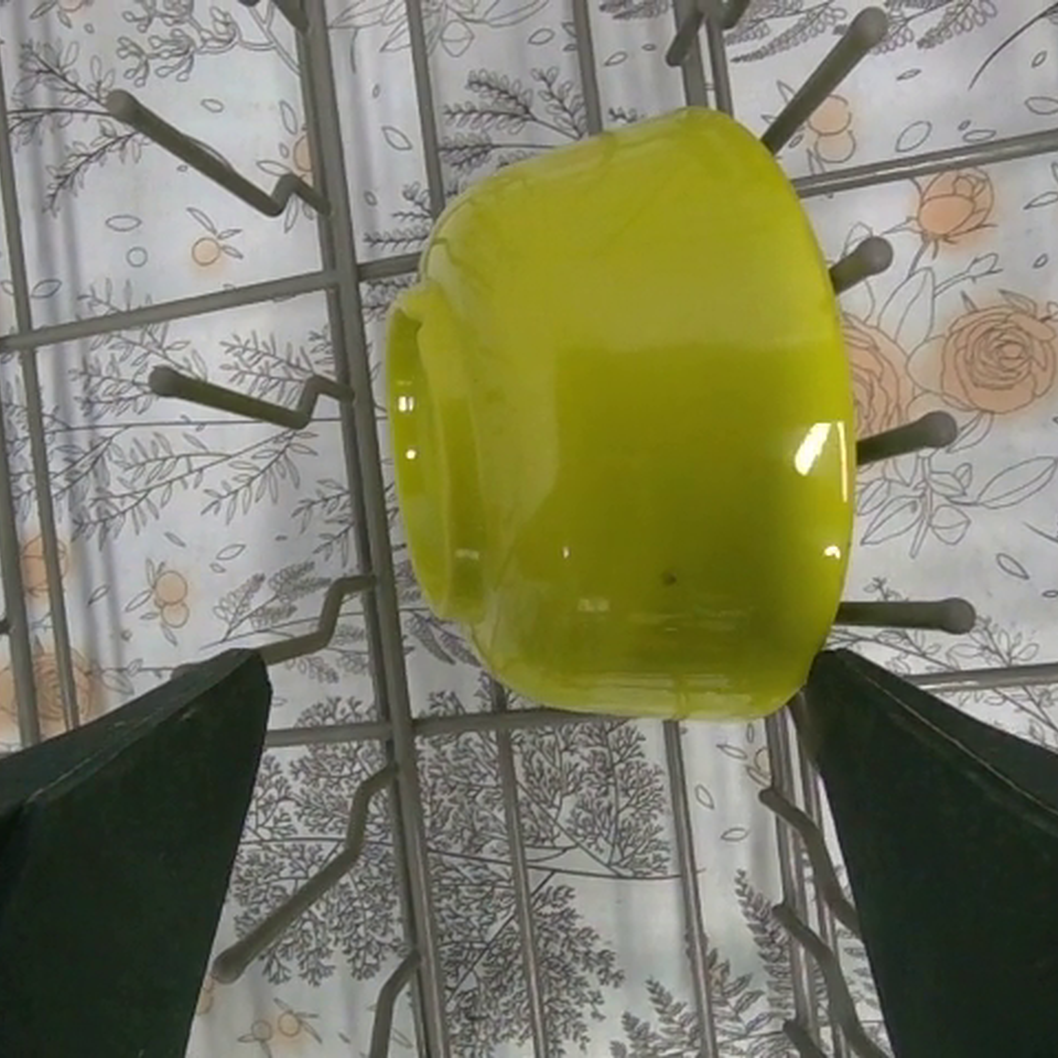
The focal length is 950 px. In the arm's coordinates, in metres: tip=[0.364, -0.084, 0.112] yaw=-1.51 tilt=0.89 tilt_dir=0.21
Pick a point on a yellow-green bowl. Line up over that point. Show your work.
Yellow-green bowl: pixel (620, 380)
Going straight down, the gripper lands at: (543, 658)
Gap right in the image: about 0.014 m
Gap up in the image: about 0.040 m
Image right, in the arm's axes = (cos(yaw), sin(yaw)) = (cos(-1.51), sin(-1.51)) = (0.061, -0.998)
Image up, in the arm's axes = (-sin(yaw), cos(yaw)) = (0.998, 0.061)
Move = gap right * image right + gap up * image up = 0.014 * (0.061, -0.998) + 0.040 * (0.998, 0.061) = (0.041, -0.012) m
Target = tip + move = (0.364, -0.084) + (0.041, -0.012) = (0.405, -0.096) m
Distance to move = sqrt(0.041^2 + (-0.012)^2) = 0.043 m
Lined up before moving (within 0.02 m)? 0.043 >= 0.02, so no
